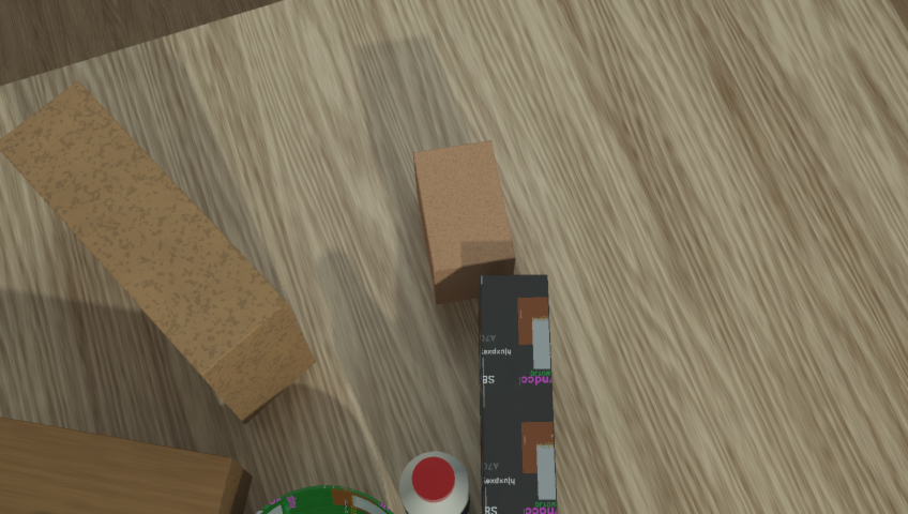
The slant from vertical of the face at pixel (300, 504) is 23 degrees.
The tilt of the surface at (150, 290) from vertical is 90 degrees.
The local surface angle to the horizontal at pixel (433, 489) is 0 degrees.
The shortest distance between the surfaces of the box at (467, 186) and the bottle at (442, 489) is 14.1 centimeters.
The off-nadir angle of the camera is 20 degrees.
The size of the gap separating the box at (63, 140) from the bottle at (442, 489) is 12.9 centimeters.
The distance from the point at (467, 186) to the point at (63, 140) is 30.9 centimeters.
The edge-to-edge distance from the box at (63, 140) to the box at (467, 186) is 11.2 centimeters.
